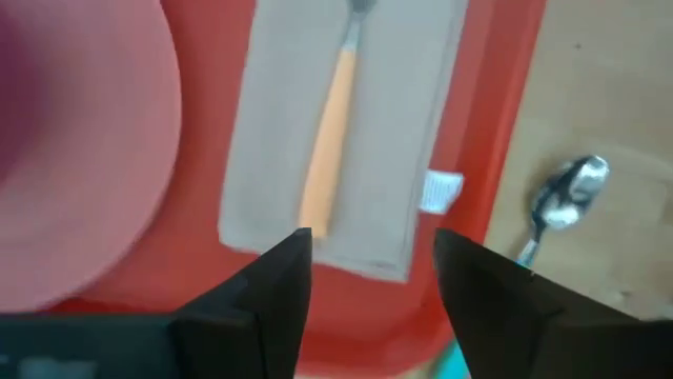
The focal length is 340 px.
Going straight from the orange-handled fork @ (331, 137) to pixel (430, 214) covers 8.4 cm.
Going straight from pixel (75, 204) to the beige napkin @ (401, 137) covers 19.6 cm.
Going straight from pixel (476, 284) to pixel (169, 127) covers 17.3 cm.
